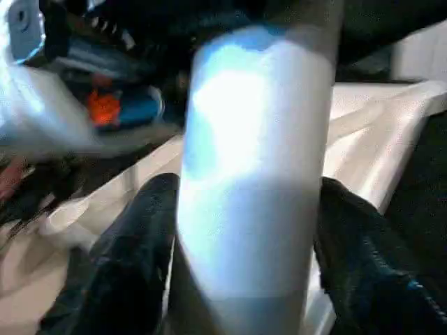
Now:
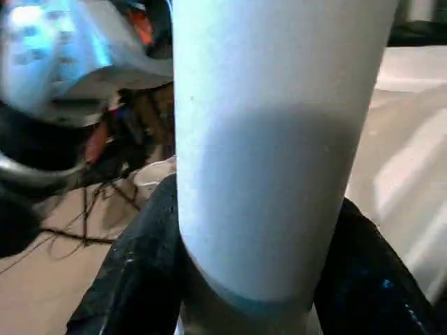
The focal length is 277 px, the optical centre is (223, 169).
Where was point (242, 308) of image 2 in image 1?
out of view
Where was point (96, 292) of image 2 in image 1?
on the gripper
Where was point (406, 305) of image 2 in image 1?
on the gripper
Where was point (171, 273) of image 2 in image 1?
on the gripper
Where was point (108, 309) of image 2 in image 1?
on the gripper
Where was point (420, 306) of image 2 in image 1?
on the gripper
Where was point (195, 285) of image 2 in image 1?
on the gripper
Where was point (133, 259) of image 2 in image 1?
on the gripper
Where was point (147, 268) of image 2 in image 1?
on the gripper
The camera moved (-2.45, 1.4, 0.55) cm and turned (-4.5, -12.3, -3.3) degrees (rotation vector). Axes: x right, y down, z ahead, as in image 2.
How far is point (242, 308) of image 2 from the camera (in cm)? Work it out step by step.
Same point in image 1: out of view, so can't triangulate
Estimated depth ≈ 7.1 cm
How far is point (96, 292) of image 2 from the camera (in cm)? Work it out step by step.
Same point in image 1: it moves with the camera, so can't triangulate
Estimated depth ≈ 5.6 cm
